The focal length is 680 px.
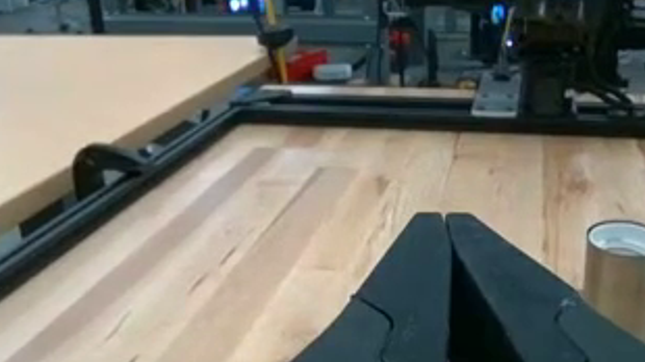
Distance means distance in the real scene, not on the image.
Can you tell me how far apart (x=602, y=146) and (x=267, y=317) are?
0.422 meters

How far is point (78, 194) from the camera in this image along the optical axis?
27.42 inches

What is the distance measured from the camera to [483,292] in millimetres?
80

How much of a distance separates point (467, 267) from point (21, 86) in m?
1.097

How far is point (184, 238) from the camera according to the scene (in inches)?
22.55

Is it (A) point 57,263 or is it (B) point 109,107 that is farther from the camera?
(B) point 109,107

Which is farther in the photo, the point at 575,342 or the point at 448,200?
the point at 448,200

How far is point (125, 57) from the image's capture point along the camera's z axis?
4.030ft

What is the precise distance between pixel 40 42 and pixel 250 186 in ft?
3.129

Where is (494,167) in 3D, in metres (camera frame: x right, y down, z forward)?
(0.171, -0.014, 0.656)

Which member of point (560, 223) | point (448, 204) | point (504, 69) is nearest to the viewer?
point (560, 223)

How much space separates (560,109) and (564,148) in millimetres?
73

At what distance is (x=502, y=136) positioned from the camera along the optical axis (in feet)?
2.419

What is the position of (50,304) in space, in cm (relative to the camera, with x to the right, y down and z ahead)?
(-18.6, 8.5, 49.4)

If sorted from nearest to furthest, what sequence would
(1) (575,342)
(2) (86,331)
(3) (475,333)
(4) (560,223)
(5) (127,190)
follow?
(1) (575,342)
(3) (475,333)
(2) (86,331)
(4) (560,223)
(5) (127,190)

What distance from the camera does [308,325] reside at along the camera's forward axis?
441 mm

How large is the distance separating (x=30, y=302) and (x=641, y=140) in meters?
0.590

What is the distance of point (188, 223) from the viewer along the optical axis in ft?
1.962

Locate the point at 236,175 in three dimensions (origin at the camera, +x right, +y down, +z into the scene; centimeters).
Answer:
(-8.5, -0.6, 69.4)

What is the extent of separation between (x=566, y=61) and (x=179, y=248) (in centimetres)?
46.3

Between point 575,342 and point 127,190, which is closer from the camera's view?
point 575,342

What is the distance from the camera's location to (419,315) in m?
0.069

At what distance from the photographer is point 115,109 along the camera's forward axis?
89.6cm
